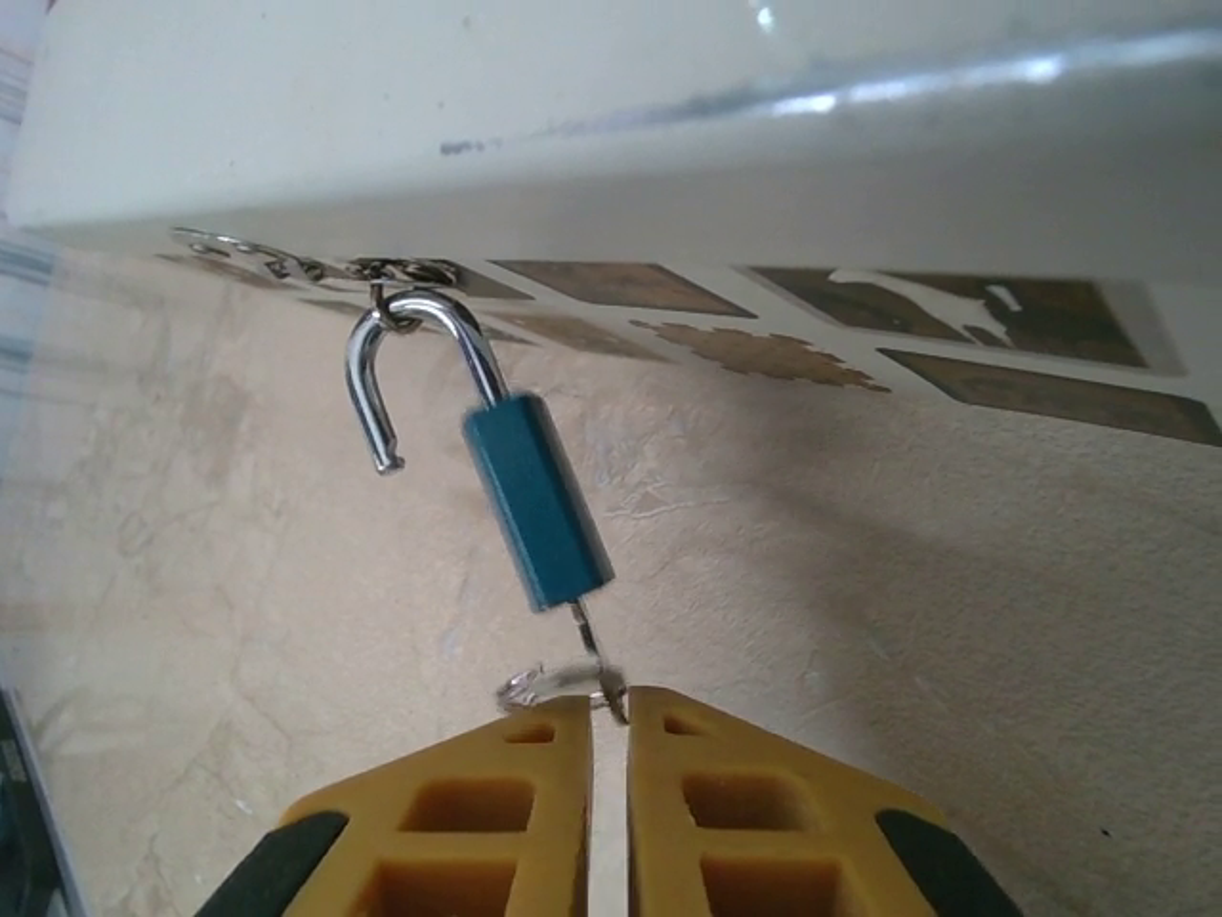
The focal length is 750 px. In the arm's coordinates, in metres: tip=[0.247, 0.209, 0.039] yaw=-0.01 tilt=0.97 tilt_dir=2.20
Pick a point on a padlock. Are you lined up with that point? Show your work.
Padlock: pixel (541, 501)
Where the gripper would land, going straight down: (743, 711)
Error right in the picture: about 0.005 m (measured in the arm's xy plane; from this camera angle, the point appears left of the landing spot)
Error up in the picture: about 0.025 m
Picture right, in the arm's axes = (cos(yaw), sin(yaw)) = (cos(-0.01), sin(-0.01)) = (1.000, -0.010)
Picture up, in the arm's axes = (-sin(yaw), cos(yaw)) = (0.010, 1.000)
Move = error right * picture right + error up * picture up = 0.005 * (1.000, -0.010) + 0.025 * (0.010, 1.000) = (0.005, 0.025) m
Target = tip + move = (0.247, 0.209) + (0.005, 0.025) = (0.252, 0.234) m
Distance to move = sqrt(0.005^2 + 0.025^2) = 0.025 m
Lined up (within 0.02 m)? 0.025 >= 0.02, so no
